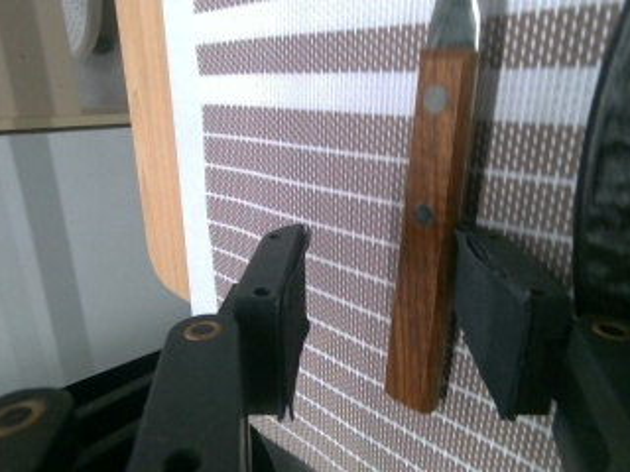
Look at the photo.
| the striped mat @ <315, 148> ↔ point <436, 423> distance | 9.6 centimeters |
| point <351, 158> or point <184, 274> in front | Point <351, 158> |
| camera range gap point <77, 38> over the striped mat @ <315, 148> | 132.7 centimeters |
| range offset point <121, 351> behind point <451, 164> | 114.3 centimeters |
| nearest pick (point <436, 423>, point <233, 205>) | Point <436, 423> |
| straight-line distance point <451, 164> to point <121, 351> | 132.3 centimeters |
